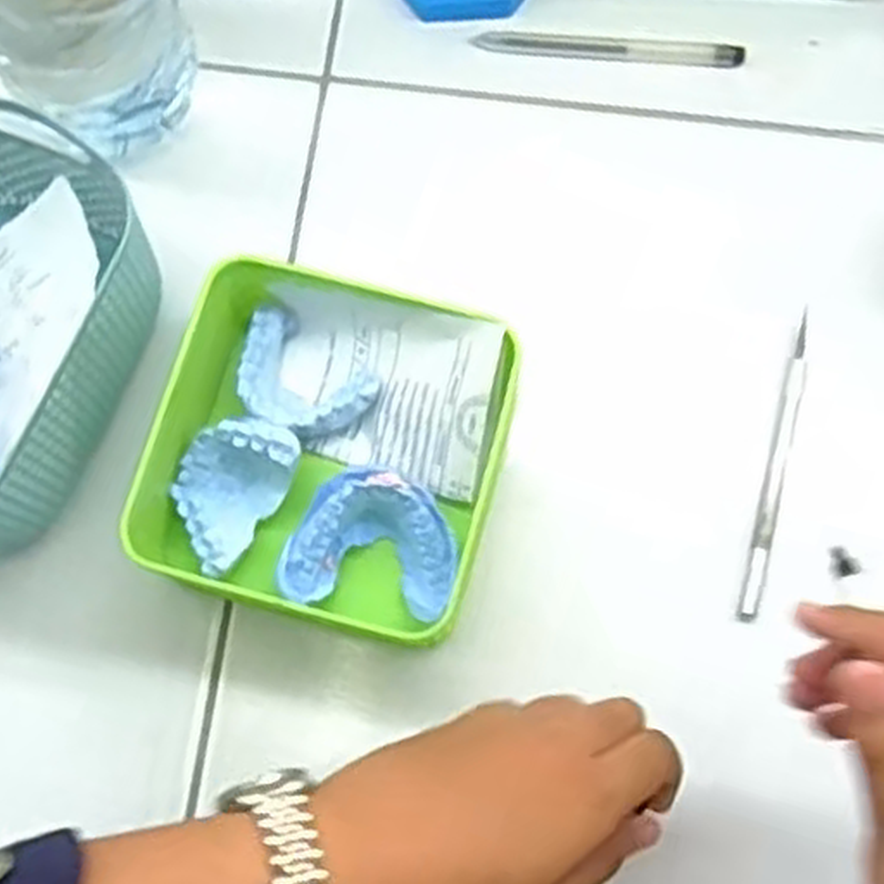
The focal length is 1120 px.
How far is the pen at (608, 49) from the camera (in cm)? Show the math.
Opposite edges: (470, 41), (746, 58)
Physical size across the view: about 13.2 cm
Apparent size = sqrt((746 - 470)^2 + (58 - 41)^2) = 277 px
Distance = focal length * physical size / apparent size = 1120 * 13.2 / 277 = 53.4 cm
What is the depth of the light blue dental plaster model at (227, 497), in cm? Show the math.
Opposite edges: (298, 438), (199, 566)
Physical size across the view: about 6.5 cm
Apparent size = sqrt((298 - 199)^2 + (566 - 438)^2) = 162 px
Distance = focal length * physical size / apparent size = 1120 * 6.5 / 162 = 44.9 cm
